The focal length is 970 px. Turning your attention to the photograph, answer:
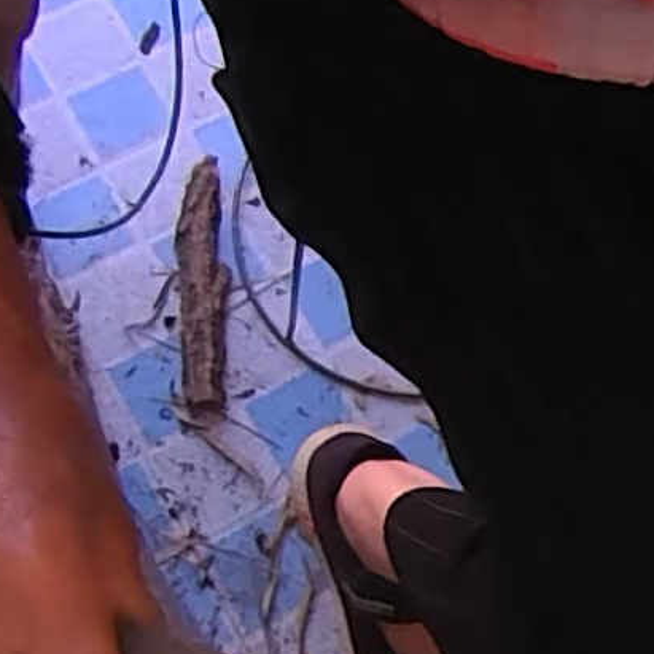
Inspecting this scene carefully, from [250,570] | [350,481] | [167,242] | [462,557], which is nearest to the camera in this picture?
[462,557]

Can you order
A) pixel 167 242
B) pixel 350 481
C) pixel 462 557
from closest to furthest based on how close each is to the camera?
pixel 462 557 < pixel 350 481 < pixel 167 242

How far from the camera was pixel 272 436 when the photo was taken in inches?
27.85

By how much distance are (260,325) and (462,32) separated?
18.09 inches

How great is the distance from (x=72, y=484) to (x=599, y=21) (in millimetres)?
196

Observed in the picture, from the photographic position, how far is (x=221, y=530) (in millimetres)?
683

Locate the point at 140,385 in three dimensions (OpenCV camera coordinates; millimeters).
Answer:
(-136, 43, 708)

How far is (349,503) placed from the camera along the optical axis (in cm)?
58.8

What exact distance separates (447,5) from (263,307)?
467 mm

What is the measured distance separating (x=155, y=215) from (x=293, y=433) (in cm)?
20.6

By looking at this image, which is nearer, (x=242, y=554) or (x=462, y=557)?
(x=462, y=557)

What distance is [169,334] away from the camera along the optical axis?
732 mm

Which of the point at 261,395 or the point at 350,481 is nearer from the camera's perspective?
the point at 350,481

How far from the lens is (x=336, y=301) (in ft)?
2.483

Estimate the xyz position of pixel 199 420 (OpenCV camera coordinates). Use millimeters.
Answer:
(-92, 68, 700)

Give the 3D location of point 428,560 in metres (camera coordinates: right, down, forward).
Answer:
(0.049, 0.112, 0.466)

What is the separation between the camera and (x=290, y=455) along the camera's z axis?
70.5 centimetres

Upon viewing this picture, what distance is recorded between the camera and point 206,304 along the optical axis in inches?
28.43

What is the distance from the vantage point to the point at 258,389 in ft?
2.361

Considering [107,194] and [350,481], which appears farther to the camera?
[107,194]

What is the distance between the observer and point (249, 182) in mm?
787

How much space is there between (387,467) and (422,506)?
9.2 centimetres

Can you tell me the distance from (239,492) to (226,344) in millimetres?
111
